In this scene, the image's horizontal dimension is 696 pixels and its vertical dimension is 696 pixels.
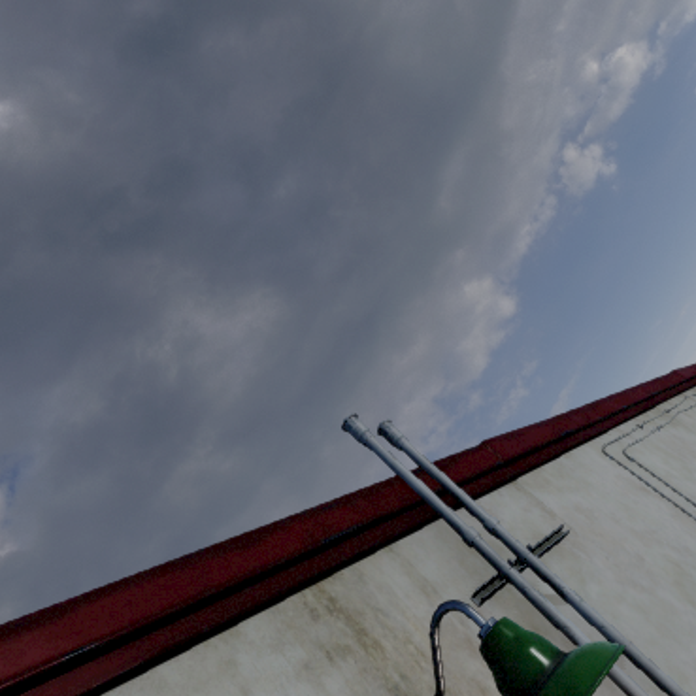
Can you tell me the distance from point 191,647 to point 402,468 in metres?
1.39

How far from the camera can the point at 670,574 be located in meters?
3.55

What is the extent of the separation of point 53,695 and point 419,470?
6.37 feet

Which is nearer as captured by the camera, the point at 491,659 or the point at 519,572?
the point at 491,659

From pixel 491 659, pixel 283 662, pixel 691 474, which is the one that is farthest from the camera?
pixel 691 474

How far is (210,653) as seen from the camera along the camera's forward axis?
6.71 ft

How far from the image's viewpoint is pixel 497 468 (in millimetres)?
3649

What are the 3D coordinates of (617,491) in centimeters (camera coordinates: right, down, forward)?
(183, 95, 419)

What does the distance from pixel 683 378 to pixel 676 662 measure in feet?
17.7

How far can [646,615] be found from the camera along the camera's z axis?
3.12 meters

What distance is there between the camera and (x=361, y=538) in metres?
2.69

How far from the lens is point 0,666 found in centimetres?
169

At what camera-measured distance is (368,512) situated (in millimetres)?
2807

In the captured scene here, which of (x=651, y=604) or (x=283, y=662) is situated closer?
(x=283, y=662)

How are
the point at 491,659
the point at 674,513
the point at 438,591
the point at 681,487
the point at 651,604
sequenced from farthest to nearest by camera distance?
1. the point at 681,487
2. the point at 674,513
3. the point at 651,604
4. the point at 438,591
5. the point at 491,659

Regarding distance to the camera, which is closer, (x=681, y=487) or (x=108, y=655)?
(x=108, y=655)

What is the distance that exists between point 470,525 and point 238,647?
1459 mm

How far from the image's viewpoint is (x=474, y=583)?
9.25ft

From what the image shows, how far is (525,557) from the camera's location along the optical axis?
294 cm

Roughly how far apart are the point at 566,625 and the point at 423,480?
0.90m

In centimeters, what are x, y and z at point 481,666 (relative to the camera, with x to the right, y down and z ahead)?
(51, 118, 244)

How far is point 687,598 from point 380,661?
207 centimetres

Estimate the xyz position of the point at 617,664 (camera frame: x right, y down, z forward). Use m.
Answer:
(1.16, 1.33, 2.75)
